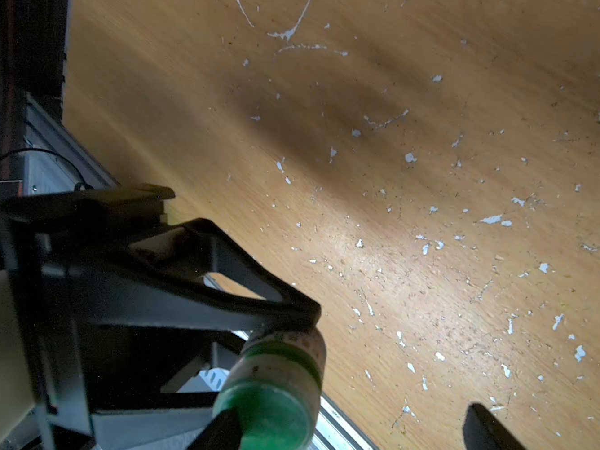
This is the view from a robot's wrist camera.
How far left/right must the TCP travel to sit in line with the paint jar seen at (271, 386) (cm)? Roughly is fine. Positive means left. 2
